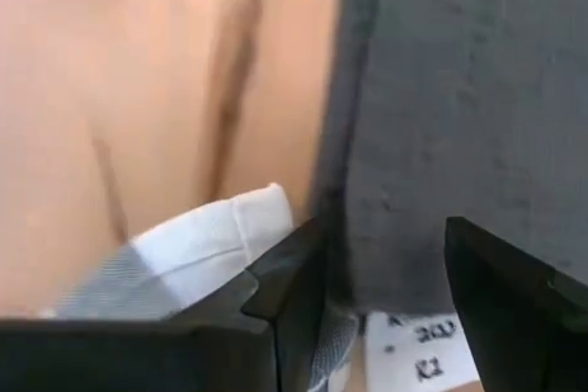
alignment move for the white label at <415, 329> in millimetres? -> right: 9 mm, then down: 31 mm
